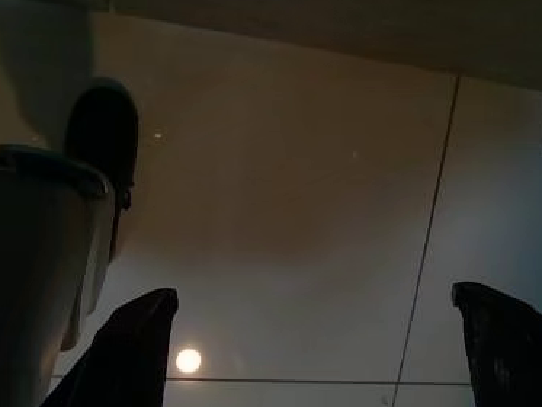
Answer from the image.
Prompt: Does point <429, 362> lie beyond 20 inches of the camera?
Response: yes

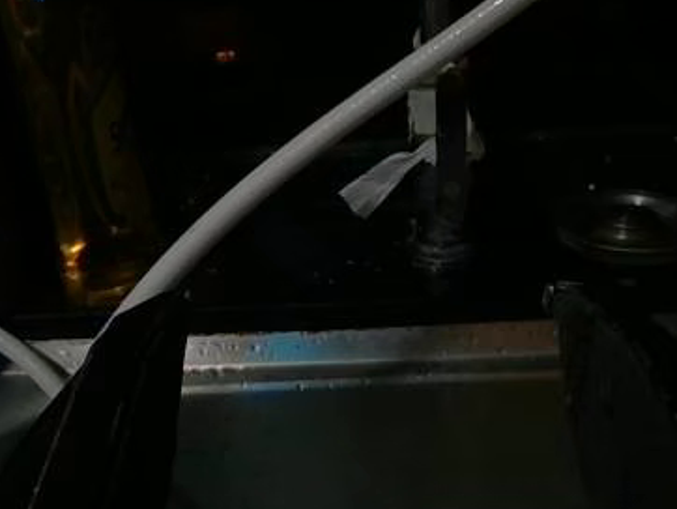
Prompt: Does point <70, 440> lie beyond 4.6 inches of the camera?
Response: no

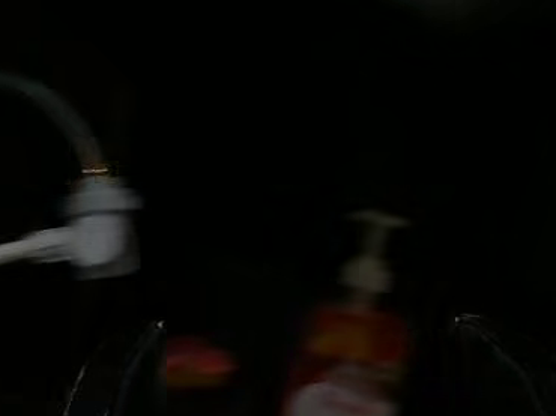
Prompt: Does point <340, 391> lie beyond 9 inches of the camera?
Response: yes

